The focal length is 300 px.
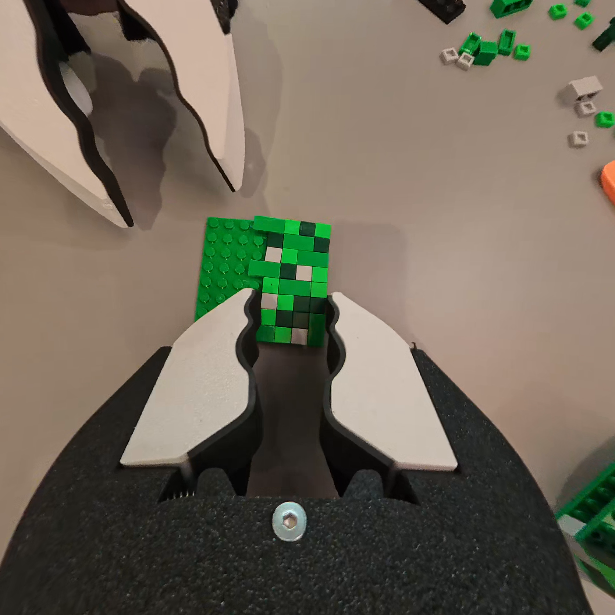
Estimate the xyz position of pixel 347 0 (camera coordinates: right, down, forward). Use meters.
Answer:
(0.024, -0.195, 0.198)

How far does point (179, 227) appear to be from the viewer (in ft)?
0.513

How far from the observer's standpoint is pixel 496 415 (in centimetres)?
14.8

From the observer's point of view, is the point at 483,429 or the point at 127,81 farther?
the point at 127,81

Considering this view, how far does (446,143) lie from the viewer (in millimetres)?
180

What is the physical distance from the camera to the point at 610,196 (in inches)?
7.03

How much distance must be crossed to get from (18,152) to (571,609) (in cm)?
26.4

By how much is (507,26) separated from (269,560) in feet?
0.978

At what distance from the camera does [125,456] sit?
0.194 feet

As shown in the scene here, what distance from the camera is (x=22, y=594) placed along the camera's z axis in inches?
1.59

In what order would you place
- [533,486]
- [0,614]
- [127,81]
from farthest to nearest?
1. [127,81]
2. [533,486]
3. [0,614]

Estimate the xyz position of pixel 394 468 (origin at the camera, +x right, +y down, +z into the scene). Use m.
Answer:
(0.018, 0.034, 0.062)

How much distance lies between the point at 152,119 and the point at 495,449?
21.7 cm

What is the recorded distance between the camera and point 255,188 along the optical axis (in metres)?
0.165

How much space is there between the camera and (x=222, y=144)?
12.5 cm

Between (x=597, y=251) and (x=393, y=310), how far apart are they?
0.119 metres

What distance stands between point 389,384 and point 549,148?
0.633ft

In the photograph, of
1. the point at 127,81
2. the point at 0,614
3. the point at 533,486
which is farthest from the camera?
the point at 127,81

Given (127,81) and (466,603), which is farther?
(127,81)

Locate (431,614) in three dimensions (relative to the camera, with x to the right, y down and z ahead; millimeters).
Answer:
(17, 42, 40)

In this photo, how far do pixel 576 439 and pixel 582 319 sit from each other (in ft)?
0.199

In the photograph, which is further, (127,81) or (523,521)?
(127,81)

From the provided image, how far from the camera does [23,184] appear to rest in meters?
0.155
